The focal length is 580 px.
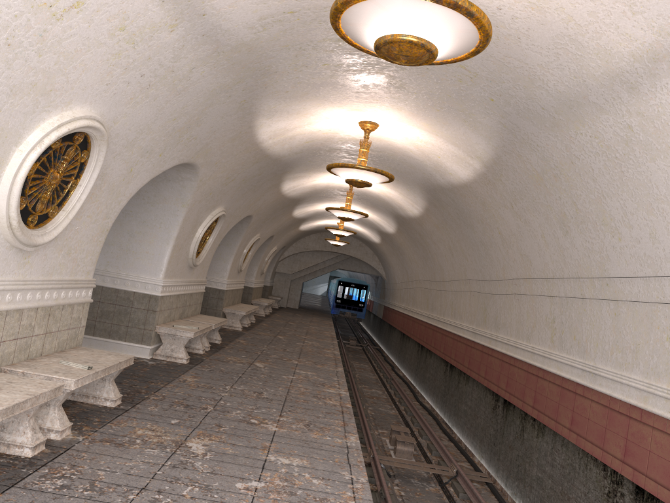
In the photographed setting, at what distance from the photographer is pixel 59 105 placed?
13.8 feet

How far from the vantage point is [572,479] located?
22.0 ft

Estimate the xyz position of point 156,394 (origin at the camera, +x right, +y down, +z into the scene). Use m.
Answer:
(-2.08, 1.66, 6.75)

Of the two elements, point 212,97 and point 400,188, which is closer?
point 212,97

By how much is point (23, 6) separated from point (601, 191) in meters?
5.02

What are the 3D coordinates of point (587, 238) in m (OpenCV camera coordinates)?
(2.76, -0.15, 6.33)

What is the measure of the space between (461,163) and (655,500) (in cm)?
491

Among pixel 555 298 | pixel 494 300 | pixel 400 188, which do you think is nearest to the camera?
pixel 555 298

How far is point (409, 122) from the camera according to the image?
7953 millimetres

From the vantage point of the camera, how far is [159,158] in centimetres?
652

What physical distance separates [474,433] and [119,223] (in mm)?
7236

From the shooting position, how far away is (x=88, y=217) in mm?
5702

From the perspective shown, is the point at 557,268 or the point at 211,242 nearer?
the point at 557,268

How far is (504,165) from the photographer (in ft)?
24.0

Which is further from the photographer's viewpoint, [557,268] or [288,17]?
[557,268]

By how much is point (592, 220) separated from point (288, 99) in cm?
378

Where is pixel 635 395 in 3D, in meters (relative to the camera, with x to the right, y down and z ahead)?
(2.86, 1.37, 5.52)

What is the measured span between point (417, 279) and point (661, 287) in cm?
1332

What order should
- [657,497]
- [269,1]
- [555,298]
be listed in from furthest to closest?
[555,298] > [657,497] > [269,1]

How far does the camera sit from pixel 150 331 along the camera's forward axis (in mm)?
8933

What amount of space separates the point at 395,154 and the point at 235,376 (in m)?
4.49

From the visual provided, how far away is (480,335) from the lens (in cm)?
1103

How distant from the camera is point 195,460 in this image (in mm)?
4768
